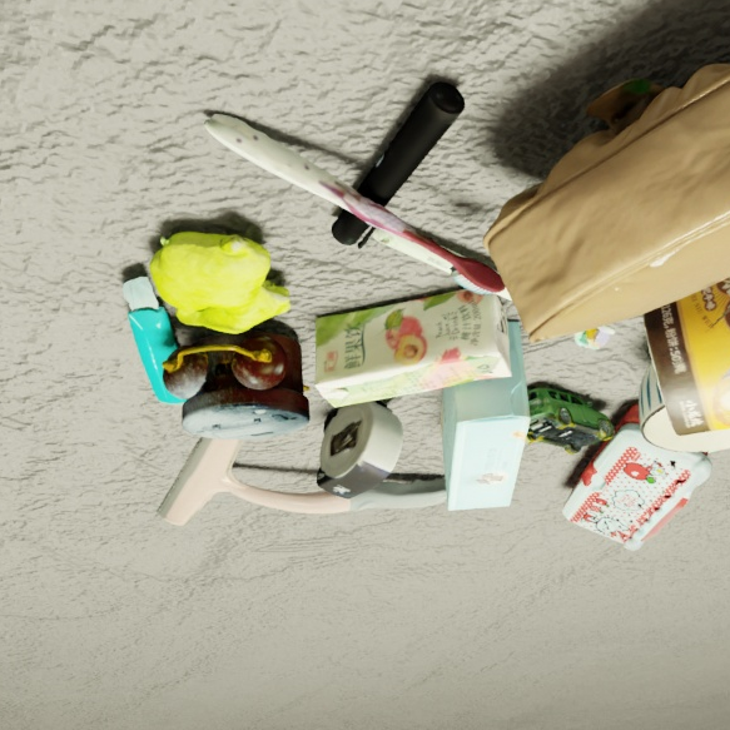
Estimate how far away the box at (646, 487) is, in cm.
97.9
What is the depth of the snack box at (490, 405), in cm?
83.0
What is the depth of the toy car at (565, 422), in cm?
89.1
